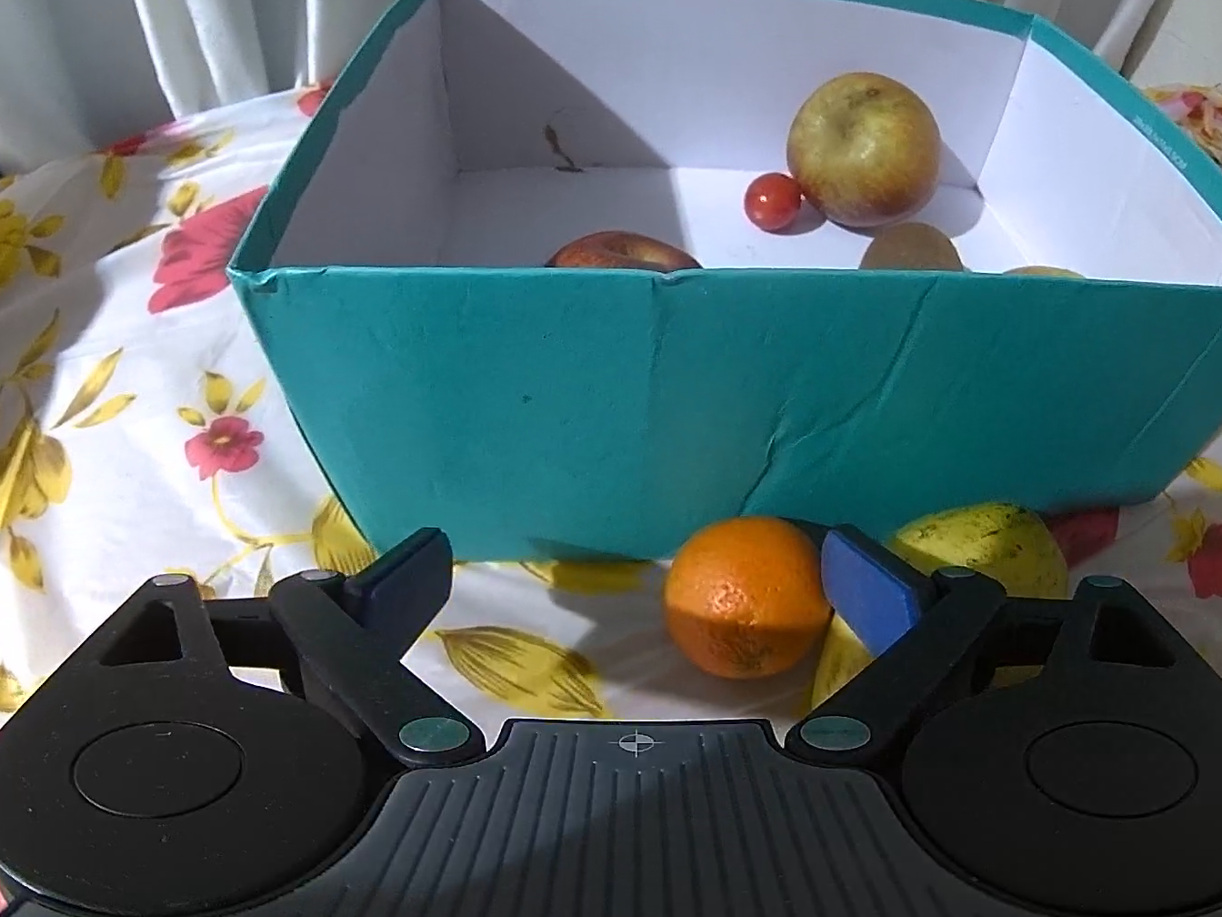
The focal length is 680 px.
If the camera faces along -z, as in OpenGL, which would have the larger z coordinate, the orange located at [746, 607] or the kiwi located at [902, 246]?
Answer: The orange.
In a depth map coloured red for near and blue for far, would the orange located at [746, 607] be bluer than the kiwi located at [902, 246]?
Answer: No.
